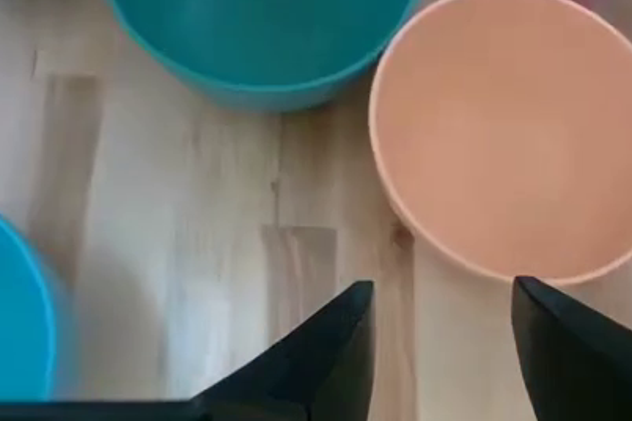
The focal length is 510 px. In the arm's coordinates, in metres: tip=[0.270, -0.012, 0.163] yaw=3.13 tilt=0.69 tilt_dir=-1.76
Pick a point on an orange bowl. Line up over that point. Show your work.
Orange bowl: at (525, 129)
Going straight down, the gripper lands at: (369, 350)
Error right in the image: about 0.092 m
Error up in the image: about 0.130 m
Image right, in the arm's axes = (cos(yaw), sin(yaw)) = (cos(3.13), sin(3.13)) = (-1.000, 0.012)
Image up, in the arm's axes = (-sin(yaw), cos(yaw)) = (-0.012, -1.000)
Move = error right * image right + error up * image up = 0.092 * (-1.000, 0.012) + 0.130 * (-0.012, -1.000) = (-0.094, -0.129) m
Target = tip + move = (0.270, -0.012) + (-0.094, -0.129) = (0.176, -0.141) m
Distance to move = sqrt((-0.094)^2 + (-0.129)^2) = 0.160 m
Lined up before the move (within 0.02 m)? 0.160 >= 0.02, so no
